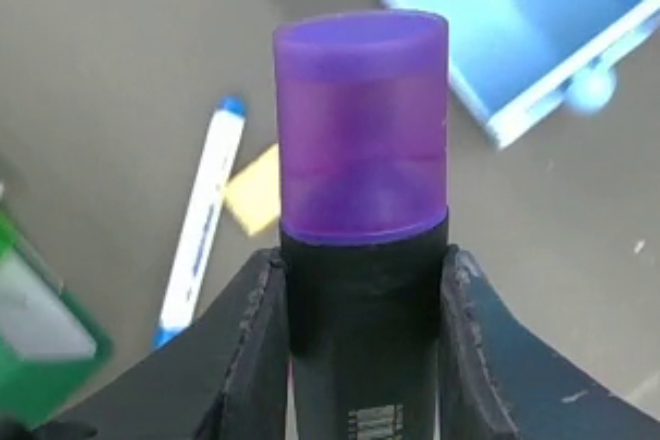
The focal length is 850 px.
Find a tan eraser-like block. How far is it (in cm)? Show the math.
Location: (251, 192)
Edges: (252, 162), (252, 234)
Span in the image = 234 − 162 = 72 px
True span ≈ 2.8 cm
Distance from the camera = focal length × true span / span in the image = 850 × 2.8 / 72 = 33.1 cm
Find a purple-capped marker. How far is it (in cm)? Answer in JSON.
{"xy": [362, 75], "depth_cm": 11.5}
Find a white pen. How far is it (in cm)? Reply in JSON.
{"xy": [227, 123], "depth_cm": 34.4}
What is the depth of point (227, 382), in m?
0.09
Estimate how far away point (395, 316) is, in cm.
13.0
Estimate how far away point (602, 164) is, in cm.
33.0
